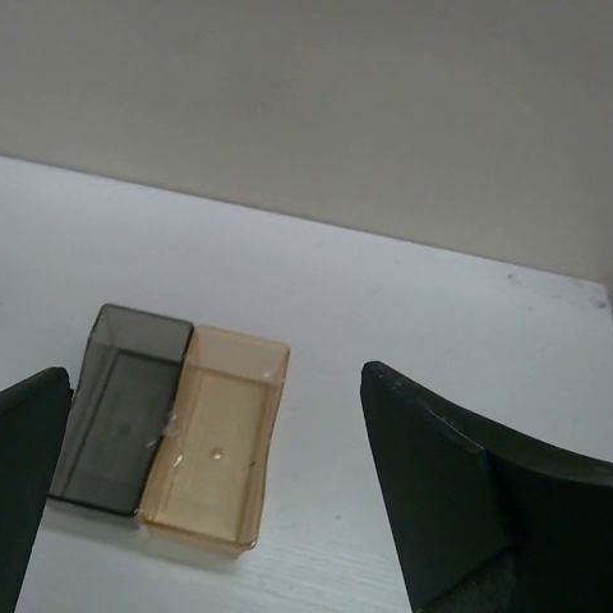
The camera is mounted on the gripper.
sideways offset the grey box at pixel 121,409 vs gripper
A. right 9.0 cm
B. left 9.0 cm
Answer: B.
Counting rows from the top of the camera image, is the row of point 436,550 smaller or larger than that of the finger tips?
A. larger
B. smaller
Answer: A.
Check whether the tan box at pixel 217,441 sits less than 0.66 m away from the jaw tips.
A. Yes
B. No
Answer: A.
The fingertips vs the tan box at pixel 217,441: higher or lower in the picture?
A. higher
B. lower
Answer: A.
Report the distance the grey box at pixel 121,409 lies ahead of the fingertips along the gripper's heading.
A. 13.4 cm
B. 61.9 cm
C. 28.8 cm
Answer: A.
